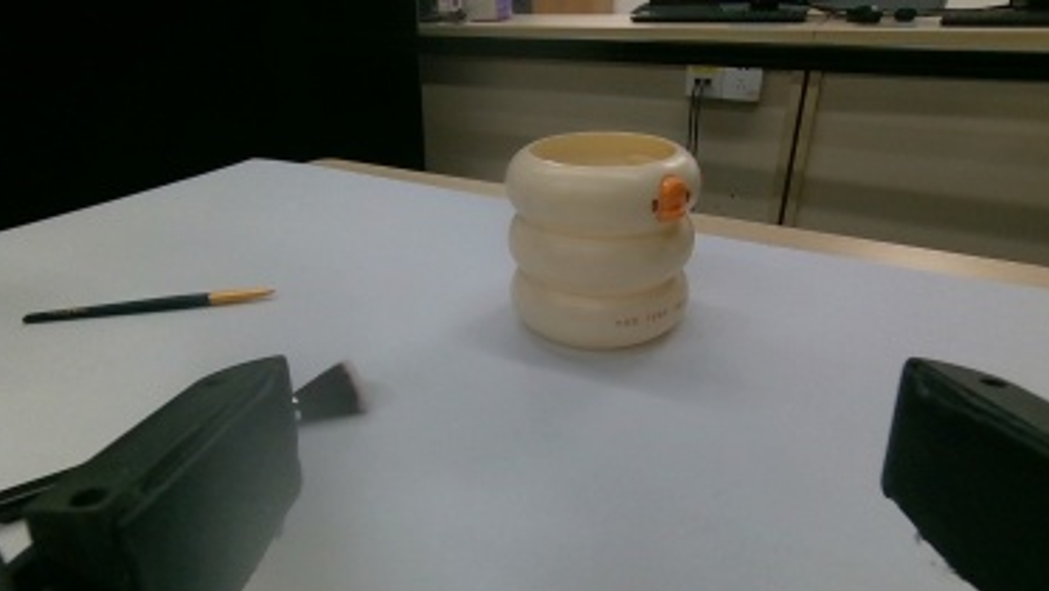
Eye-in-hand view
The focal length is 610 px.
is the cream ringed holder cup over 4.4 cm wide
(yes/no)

Yes

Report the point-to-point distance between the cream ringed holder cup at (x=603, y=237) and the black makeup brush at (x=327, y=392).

Looks like 15.1 cm.

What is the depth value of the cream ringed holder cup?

The cream ringed holder cup sits about 30.0 cm away.

